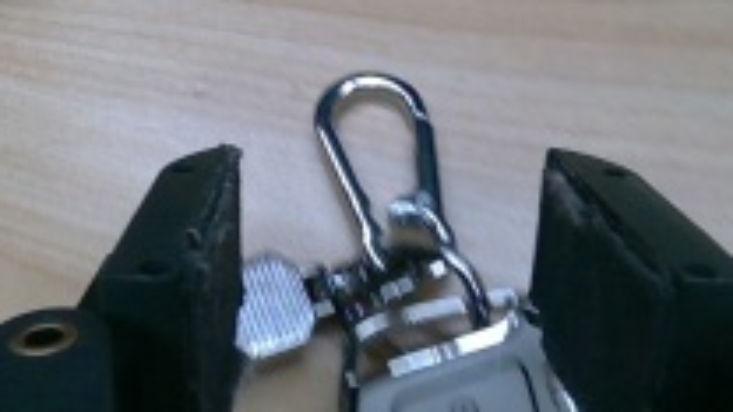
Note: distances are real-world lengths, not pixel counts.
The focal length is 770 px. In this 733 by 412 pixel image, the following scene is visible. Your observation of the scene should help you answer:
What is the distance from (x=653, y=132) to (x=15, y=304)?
0.402ft

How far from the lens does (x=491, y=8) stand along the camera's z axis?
6.38 inches

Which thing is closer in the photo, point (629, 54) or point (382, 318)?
point (382, 318)

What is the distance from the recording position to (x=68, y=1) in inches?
6.57

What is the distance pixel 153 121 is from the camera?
0.498 feet

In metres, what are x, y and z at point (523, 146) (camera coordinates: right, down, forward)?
(0.030, -0.011, 0.147)

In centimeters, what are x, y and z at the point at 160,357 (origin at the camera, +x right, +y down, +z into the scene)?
(-2.0, 1.4, 7.3)

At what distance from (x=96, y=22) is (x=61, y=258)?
0.183ft

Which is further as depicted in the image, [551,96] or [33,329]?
[551,96]

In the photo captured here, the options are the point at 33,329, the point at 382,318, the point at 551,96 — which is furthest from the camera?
the point at 551,96

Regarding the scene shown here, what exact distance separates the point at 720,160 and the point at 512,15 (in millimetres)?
50

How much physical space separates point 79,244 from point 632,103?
109 mm

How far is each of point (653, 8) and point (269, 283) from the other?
9.8 centimetres

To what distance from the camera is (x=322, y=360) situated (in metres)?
0.13

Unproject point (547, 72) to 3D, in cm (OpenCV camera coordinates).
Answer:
(3.6, -2.7, 15.5)

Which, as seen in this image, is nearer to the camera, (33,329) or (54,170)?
(33,329)

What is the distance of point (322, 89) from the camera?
0.506 ft

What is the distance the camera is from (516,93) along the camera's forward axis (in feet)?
0.50

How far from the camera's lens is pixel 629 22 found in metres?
0.16

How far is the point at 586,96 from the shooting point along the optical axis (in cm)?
15.1

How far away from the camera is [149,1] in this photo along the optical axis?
0.17 meters

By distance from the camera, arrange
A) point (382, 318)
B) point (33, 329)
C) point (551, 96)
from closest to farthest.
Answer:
point (33, 329)
point (382, 318)
point (551, 96)

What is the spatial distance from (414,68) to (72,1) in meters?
0.08
